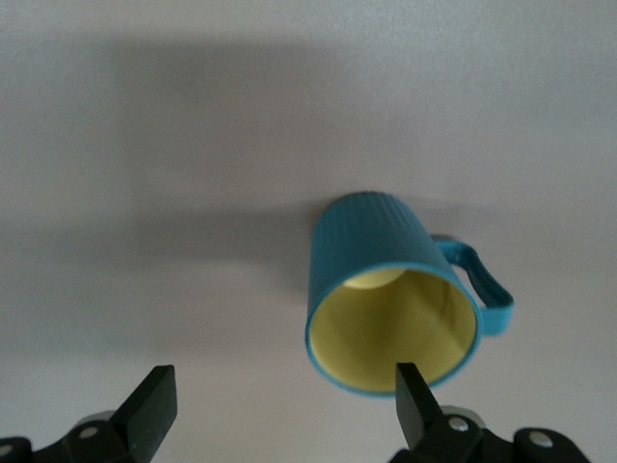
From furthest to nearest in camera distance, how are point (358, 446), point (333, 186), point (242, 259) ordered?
point (358, 446) > point (242, 259) > point (333, 186)

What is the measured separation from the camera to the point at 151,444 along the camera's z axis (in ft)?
0.411

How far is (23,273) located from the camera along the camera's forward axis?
0.867 ft

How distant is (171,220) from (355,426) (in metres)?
0.245

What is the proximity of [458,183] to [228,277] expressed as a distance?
16.7cm

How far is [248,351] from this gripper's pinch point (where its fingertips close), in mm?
143

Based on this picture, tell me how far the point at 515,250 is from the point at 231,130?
0.671 ft

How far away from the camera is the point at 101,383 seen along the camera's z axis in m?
0.312

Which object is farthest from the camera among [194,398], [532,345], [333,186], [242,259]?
[194,398]

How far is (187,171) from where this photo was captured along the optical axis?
0.231 m

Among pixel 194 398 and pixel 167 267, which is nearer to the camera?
pixel 167 267

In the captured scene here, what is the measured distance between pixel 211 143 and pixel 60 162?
0.096 metres

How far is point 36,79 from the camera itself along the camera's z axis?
0.681 ft

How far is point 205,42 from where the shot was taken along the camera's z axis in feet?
0.655

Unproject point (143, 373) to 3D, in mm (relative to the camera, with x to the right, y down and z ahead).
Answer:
(-139, 117, 307)

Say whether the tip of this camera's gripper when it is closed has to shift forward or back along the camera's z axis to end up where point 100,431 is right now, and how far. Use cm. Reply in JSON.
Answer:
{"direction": "back", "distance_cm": 6.1}

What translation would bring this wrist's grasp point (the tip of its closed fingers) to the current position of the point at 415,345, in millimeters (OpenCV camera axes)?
(70, 4, 46)

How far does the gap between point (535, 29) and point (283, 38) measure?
13.4 centimetres

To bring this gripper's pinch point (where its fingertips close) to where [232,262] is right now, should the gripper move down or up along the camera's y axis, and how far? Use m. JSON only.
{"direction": "up", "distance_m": 0.039}

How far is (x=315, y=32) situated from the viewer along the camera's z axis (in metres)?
0.197

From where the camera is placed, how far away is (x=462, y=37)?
19.8 cm

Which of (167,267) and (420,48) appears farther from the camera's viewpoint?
(167,267)

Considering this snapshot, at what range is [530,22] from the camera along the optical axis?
0.195m

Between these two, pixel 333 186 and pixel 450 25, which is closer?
pixel 450 25

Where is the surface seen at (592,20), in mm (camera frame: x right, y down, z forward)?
(148, -112, 195)

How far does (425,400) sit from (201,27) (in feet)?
0.668

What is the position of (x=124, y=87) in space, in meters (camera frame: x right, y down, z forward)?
(-0.105, -0.082, 0.209)
